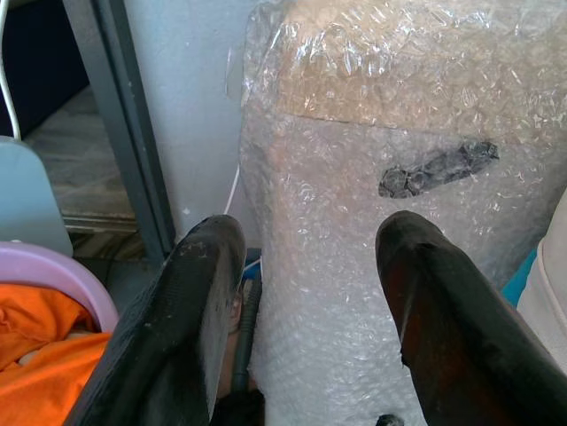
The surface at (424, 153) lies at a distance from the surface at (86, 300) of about 339mm.
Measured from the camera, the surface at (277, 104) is 185mm away.
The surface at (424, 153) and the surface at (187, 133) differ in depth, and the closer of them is the surface at (424, 153).
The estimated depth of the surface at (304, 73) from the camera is 170mm.
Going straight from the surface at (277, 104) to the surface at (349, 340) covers 176mm.
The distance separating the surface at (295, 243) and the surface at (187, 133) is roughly 677mm.
